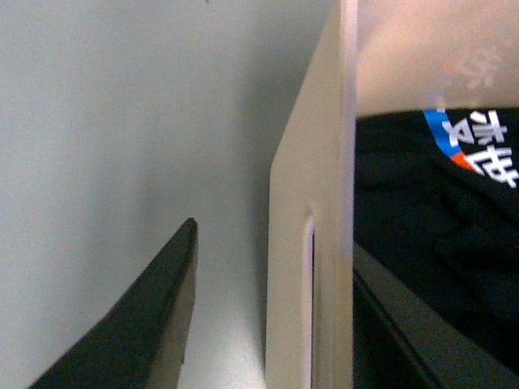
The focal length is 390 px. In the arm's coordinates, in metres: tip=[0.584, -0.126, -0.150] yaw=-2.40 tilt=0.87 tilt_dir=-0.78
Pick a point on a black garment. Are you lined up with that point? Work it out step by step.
Black garment: pixel (446, 227)
Spot straight below the gripper: (243, 275)
Offset right in the image ≈ 0.130 m
Offset up in the image ≈ 0.028 m
Image right, in the arm's axes = (cos(yaw), sin(yaw)) = (cos(-2.40), sin(-2.40)) = (-0.737, -0.675)
Image up, in the arm's axes = (-sin(yaw), cos(yaw)) = (0.675, -0.737)
Move = offset right * image right + offset up * image up = 0.130 * (-0.737, -0.675) + 0.028 * (0.675, -0.737) = (-0.077, -0.108) m
Target = tip + move = (0.584, -0.126) + (-0.077, -0.108) = (0.507, -0.234) m
Distance to move = sqrt((-0.077)^2 + (-0.108)^2) = 0.133 m
Lined up (within 0.02 m)? 0.133 >= 0.02, so no
